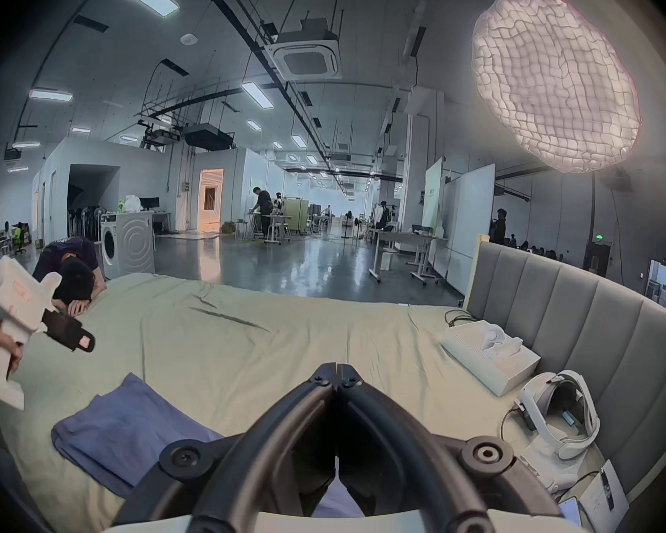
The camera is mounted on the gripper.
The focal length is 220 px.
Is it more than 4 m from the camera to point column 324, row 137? yep
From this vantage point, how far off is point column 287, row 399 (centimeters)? around 7 cm
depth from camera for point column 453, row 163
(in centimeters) around 558 cm
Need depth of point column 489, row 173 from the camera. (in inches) around 83 in
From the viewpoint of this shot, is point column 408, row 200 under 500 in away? yep
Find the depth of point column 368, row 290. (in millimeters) around 2760 mm
